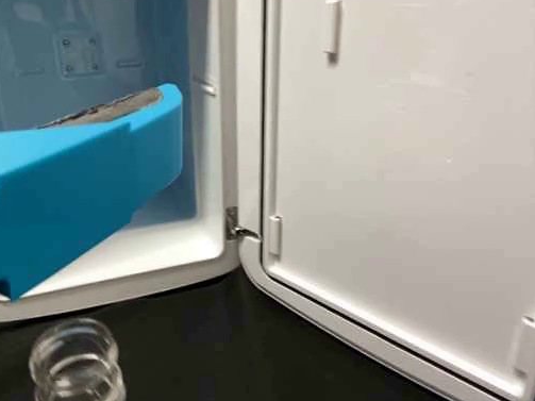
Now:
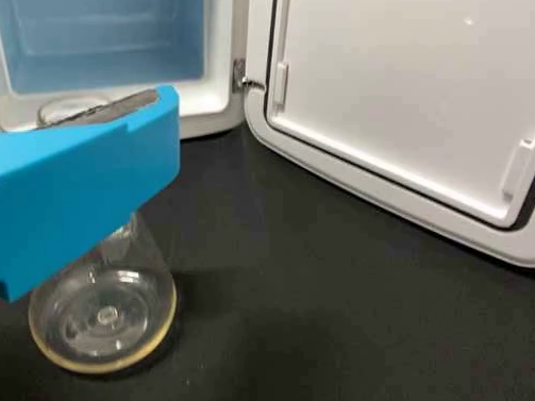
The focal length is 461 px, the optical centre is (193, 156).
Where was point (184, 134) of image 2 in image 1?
[182, 283]
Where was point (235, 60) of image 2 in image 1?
[228, 207]
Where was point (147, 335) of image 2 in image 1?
out of view
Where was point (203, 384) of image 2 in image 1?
out of view
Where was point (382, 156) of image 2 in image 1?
[385, 317]
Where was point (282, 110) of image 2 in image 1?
[278, 260]
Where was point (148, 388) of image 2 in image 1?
out of view
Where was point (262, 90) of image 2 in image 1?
[256, 239]
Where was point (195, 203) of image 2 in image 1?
[197, 374]
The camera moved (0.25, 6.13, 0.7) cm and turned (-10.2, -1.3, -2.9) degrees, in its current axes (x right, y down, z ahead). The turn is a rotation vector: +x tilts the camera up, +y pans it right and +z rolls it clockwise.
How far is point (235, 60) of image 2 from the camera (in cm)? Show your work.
Same point in image 1: (228, 207)
Lens distortion: small
Without the rotation = (228, 207) rotated by (10.2, 1.3, 2.9) degrees = (238, 127)
Disparity in y = 127 - 60 = 67 px
Pixels from centre = 127 - 156 = -29 px
Depth = (focal length * move down - pixels from centre * move ahead) / disparity = (461 * 6.13 - (-29) * 0.7) / 67 = (2825.93 - (-20.3)) / 67 = 2846.23 / 67 = 42.5 cm
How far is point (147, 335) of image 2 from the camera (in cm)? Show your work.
Same point in image 1: out of view, so can't triangulate
Estimated depth: about 25.0 cm
